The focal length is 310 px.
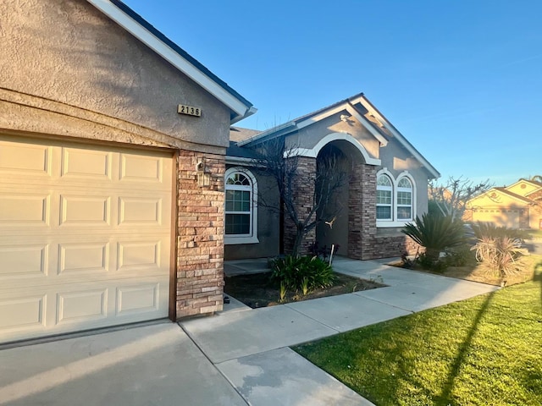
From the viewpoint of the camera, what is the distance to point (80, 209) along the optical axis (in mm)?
4785

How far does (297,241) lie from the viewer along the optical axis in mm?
8844

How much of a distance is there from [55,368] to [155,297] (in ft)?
5.88

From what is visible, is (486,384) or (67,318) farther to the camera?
(67,318)

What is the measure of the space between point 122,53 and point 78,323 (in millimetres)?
4304

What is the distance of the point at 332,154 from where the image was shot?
1335 cm

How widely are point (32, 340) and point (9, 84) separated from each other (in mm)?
3574

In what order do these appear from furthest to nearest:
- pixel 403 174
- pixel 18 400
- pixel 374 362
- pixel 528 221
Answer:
pixel 528 221 > pixel 403 174 > pixel 374 362 > pixel 18 400

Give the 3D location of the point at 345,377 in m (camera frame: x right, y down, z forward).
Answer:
(0.89, 2.08, 3.66)

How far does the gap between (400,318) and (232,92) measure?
526cm

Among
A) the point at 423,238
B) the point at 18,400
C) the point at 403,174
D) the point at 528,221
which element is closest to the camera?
the point at 18,400

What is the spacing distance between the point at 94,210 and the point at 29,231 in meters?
0.87

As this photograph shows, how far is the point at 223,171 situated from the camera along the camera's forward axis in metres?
5.98

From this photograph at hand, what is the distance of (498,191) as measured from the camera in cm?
4391

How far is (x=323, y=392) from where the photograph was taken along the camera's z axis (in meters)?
3.37

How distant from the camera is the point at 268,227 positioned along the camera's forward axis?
40.4 feet

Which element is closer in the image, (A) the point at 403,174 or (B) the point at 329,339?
(B) the point at 329,339

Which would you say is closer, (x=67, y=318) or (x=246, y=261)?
(x=67, y=318)

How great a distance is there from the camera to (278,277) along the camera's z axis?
7965 mm

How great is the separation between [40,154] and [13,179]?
0.49m

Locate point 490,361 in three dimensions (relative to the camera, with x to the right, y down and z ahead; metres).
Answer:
(2.93, 2.12, 4.11)

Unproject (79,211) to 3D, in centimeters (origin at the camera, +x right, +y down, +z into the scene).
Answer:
(-298, 14, 477)

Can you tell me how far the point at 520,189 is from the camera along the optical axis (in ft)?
154
